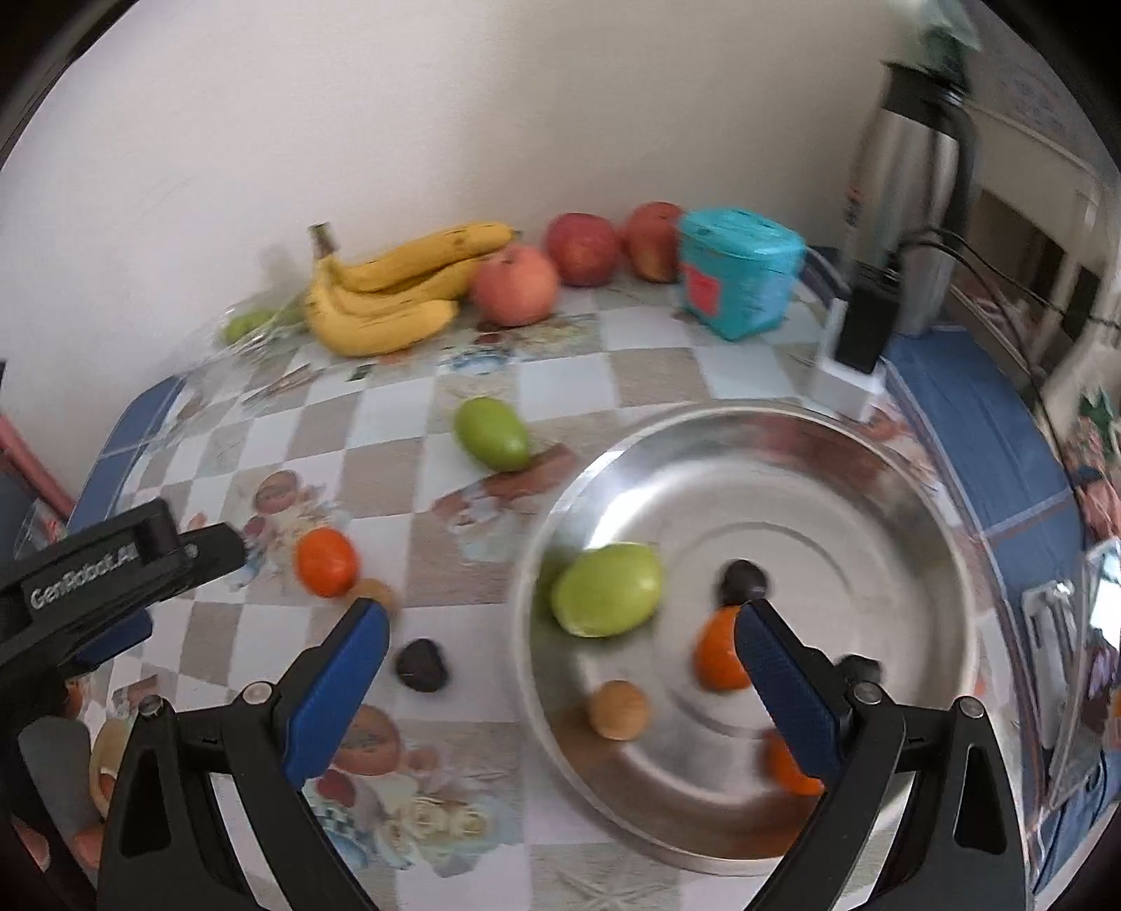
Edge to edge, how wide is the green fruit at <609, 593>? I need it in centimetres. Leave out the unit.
5.1

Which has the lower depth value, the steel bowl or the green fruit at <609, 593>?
green fruit

